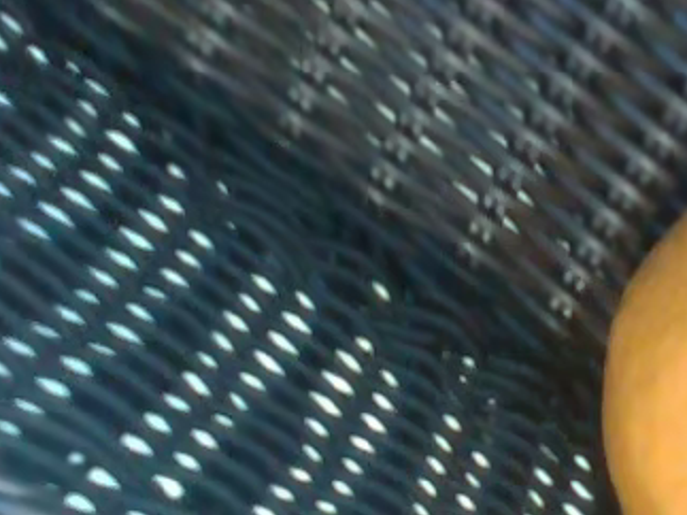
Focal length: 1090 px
| 3D distance between the point at (322, 264) and the point at (145, 115) | 0.048 m |
| depth of the point at (611, 277) | 0.218 m |
| the point at (145, 115) depth value | 0.230 m |
| range to the point at (322, 264) | 0.225 m |
| straight-line distance the point at (539, 309) to the point at (198, 143) | 0.078 m |
| the point at (198, 143) z-depth | 0.230 m |
| depth of the point at (539, 309) | 0.223 m |
